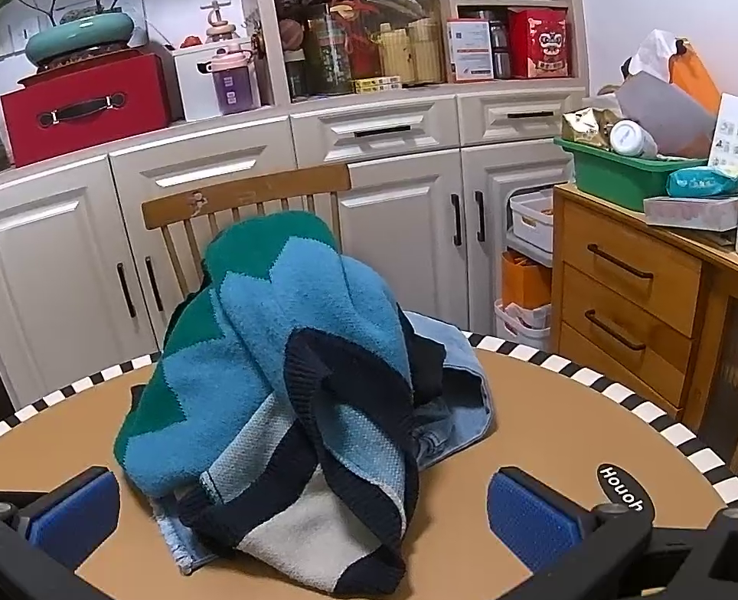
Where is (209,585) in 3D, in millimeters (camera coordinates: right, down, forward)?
(-128, 234, 416)

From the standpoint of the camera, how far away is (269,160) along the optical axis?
1.29m

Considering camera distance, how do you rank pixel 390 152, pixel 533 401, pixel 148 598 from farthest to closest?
pixel 390 152
pixel 533 401
pixel 148 598

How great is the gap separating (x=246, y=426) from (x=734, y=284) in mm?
721

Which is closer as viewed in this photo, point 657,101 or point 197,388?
point 197,388

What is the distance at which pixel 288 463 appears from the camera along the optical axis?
0.42 meters

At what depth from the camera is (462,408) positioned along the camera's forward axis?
2.031 feet

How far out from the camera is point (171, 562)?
0.44 metres

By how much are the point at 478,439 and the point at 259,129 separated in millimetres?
938

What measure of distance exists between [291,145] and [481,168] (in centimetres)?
49.1

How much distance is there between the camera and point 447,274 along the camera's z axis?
4.995ft

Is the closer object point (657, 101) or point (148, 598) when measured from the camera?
point (148, 598)

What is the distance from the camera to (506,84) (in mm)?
1358

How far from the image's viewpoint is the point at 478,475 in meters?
0.53

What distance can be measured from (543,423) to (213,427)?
1.161 ft

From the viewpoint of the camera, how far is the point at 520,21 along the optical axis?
1315 mm

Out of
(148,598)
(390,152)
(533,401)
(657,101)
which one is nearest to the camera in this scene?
(148,598)

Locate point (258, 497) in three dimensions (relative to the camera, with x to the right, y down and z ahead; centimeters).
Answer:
(-8.4, 15.2, 41.7)

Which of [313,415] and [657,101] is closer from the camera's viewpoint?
[313,415]

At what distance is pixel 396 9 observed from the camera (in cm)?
129.8

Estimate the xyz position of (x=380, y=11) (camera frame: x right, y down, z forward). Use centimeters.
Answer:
(4.3, -71.4, 129.3)

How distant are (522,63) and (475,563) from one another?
1294mm

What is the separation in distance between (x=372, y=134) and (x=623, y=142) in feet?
2.06
